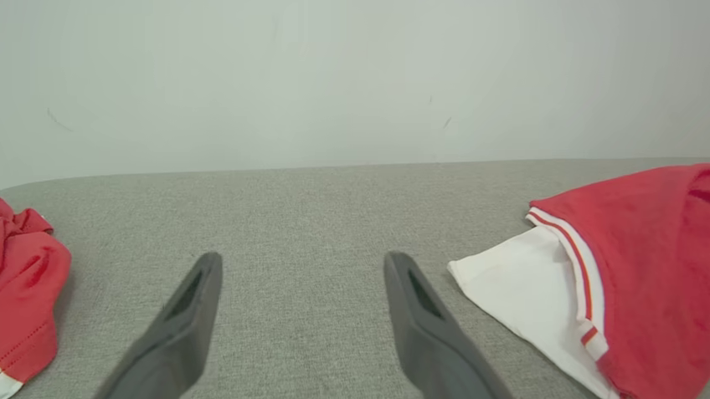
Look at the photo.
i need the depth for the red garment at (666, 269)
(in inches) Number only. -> 9.7
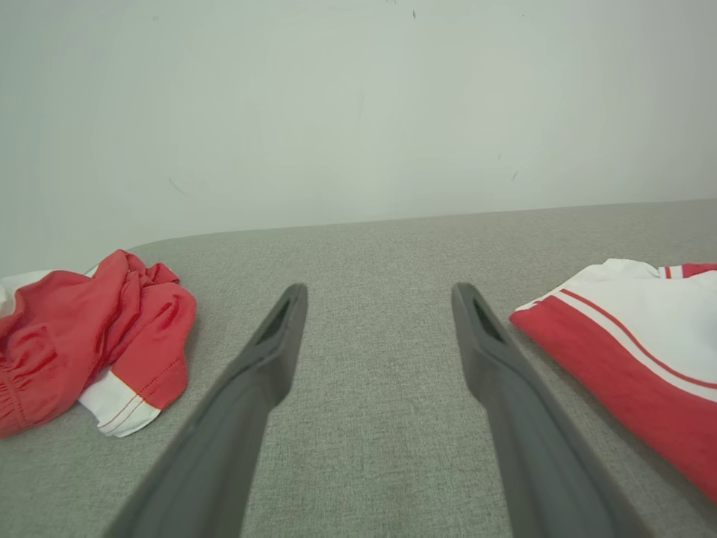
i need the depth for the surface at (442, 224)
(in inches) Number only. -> 16.9
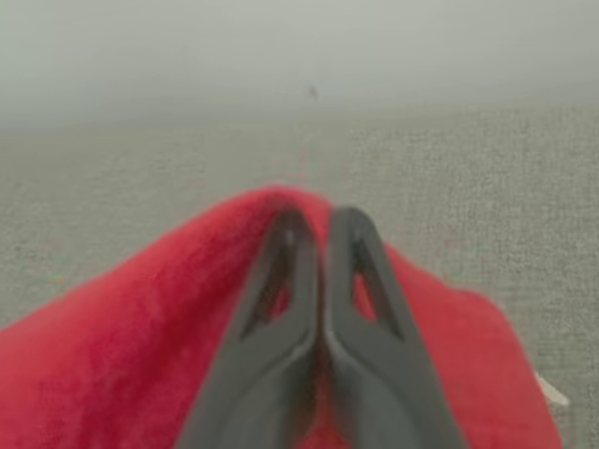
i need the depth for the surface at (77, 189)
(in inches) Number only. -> 10.5
